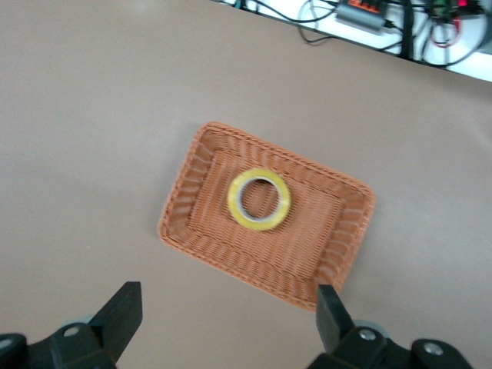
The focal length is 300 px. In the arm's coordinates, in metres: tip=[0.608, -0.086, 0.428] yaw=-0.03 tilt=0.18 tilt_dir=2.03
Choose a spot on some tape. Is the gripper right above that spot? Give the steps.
Tape: at (260, 224)
Spot straight below the gripper: (262, 233)
Offset right in the picture: about 0.000 m
Offset up in the picture: about 0.019 m
Picture right, in the arm's axes = (cos(yaw), sin(yaw)) = (cos(-0.03), sin(-0.03)) = (1.000, -0.030)
Picture up, in the arm's axes = (-sin(yaw), cos(yaw)) = (0.030, 1.000)
Move = offset right * picture right + offset up * picture up = 0.000 * (1.000, -0.030) + 0.019 * (0.030, 1.000) = (0.001, 0.019) m
Goal = tip + move = (0.608, -0.086) + (0.001, 0.019) = (0.609, -0.067) m
Distance to move = sqrt(0.001^2 + 0.019^2) = 0.019 m
Lined up (within 0.02 m)? 0.019 < 0.02, so yes
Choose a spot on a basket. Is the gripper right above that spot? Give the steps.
Basket: at (208, 231)
Spot straight below the gripper: (262, 233)
Offset right in the picture: about -0.106 m
Offset up in the picture: about 0.005 m
Picture right, in the arm's axes = (cos(yaw), sin(yaw)) = (cos(-0.03), sin(-0.03)) = (1.000, -0.030)
Picture up, in the arm's axes = (-sin(yaw), cos(yaw)) = (0.030, 1.000)
Move = offset right * picture right + offset up * picture up = -0.106 * (1.000, -0.030) + 0.005 * (0.030, 1.000) = (-0.106, 0.008) m
Goal = tip + move = (0.608, -0.086) + (-0.106, 0.008) = (0.502, -0.078) m
Distance to move = sqrt((-0.106)^2 + 0.008^2) = 0.106 m
Lined up (within 0.02 m)? 0.106 >= 0.02, so no
